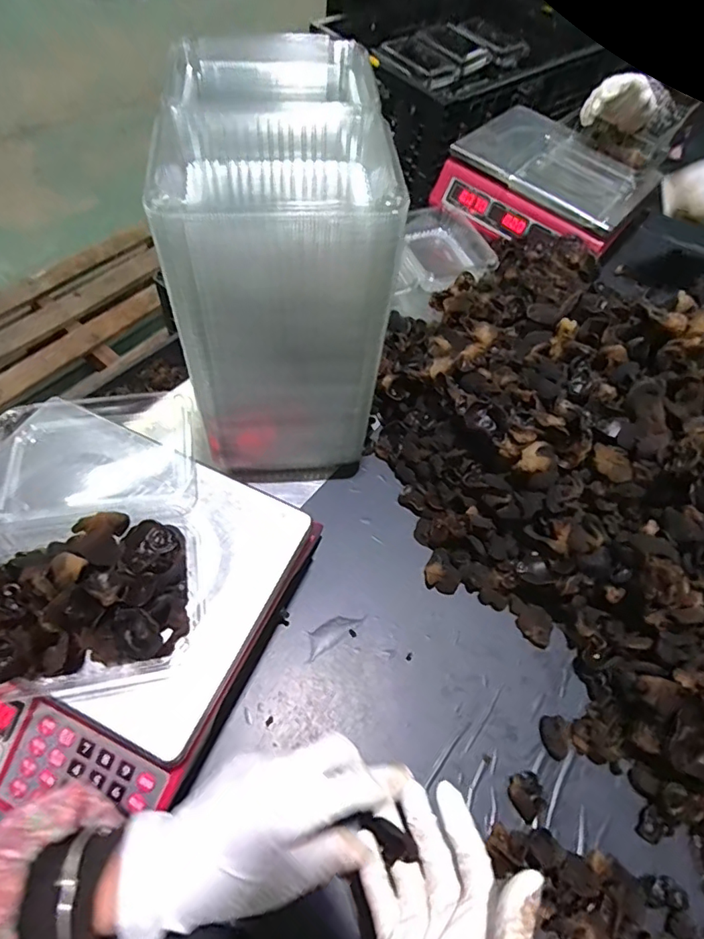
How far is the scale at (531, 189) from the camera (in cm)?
86.0
